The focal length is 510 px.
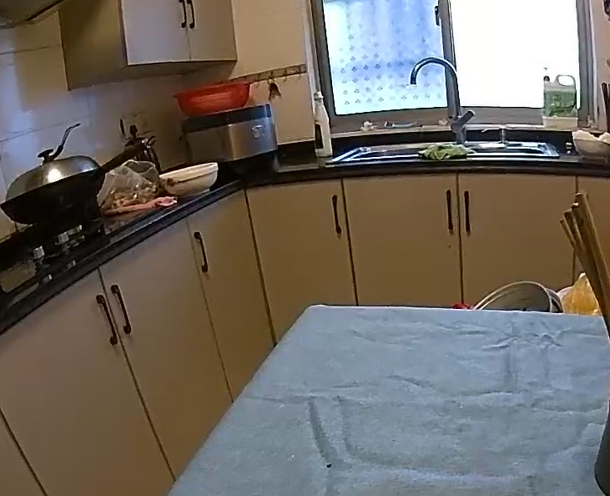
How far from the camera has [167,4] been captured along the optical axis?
1728 mm

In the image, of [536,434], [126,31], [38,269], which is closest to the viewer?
[536,434]

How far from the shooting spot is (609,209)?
1.354 meters

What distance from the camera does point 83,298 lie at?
1.086m

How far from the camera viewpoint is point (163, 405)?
4.309 ft

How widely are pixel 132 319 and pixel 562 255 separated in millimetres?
1256

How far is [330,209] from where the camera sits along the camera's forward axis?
1702mm

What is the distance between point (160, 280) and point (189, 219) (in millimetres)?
219

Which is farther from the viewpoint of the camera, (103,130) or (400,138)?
(400,138)

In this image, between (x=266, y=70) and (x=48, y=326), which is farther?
(x=266, y=70)

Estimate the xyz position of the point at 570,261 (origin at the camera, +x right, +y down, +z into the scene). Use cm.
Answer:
(81.7, 0.8, 145.3)

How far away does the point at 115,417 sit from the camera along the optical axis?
1.137 meters

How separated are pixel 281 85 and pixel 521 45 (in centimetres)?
100.8

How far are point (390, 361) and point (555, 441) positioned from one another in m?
0.218

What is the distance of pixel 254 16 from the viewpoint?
2135mm

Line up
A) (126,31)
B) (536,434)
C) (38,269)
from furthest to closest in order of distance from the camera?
(126,31)
(38,269)
(536,434)

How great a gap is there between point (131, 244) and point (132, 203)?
1.126 feet

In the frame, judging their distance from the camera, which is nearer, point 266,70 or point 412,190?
point 412,190

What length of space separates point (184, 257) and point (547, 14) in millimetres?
1681

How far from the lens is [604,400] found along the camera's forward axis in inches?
16.79

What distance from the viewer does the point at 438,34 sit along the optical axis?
2.025 meters

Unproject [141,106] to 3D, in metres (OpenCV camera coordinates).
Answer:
(-0.686, -0.623, 2.034)

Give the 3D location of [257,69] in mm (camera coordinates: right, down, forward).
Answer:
(-229, -809, 2204)
